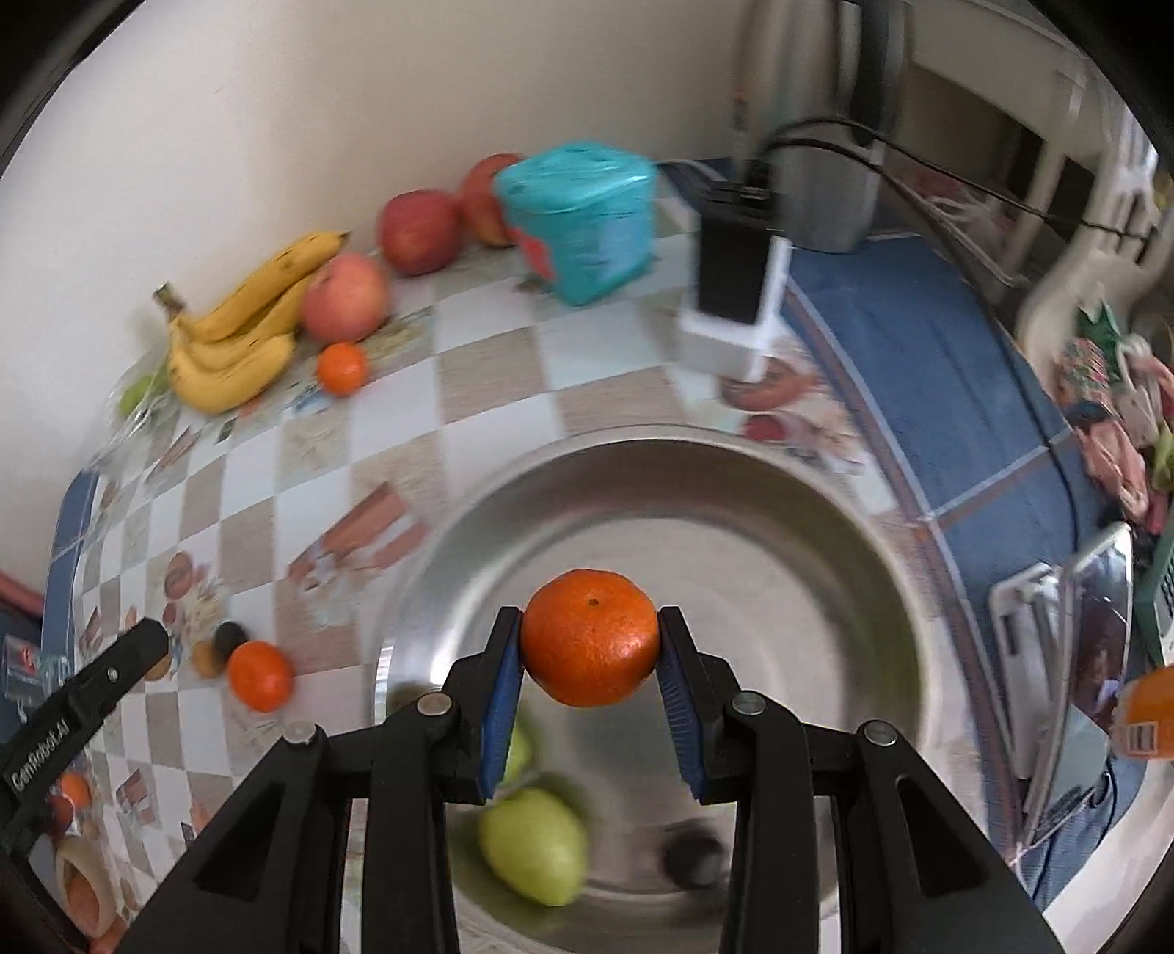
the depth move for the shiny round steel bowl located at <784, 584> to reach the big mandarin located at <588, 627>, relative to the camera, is closer
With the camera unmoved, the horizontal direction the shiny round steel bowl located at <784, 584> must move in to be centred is left.
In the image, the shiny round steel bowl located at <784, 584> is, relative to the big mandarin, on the right.
